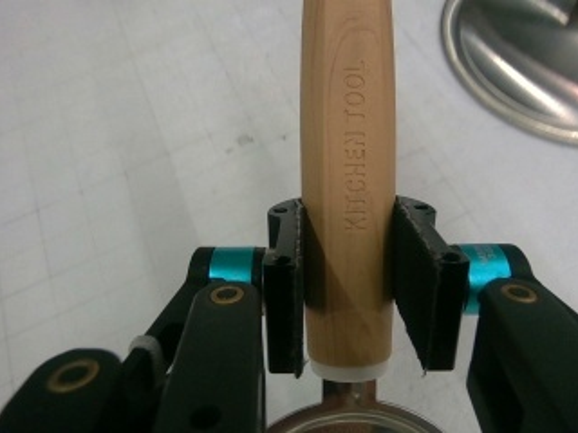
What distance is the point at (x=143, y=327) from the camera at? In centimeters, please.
17.3 cm
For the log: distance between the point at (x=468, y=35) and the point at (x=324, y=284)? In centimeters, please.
18.6 cm
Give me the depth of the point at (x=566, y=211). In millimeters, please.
169 mm
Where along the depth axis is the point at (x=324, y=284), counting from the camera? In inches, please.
3.7 in
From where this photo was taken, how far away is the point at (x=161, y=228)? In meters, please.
0.192 m
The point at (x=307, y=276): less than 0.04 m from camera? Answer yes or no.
No
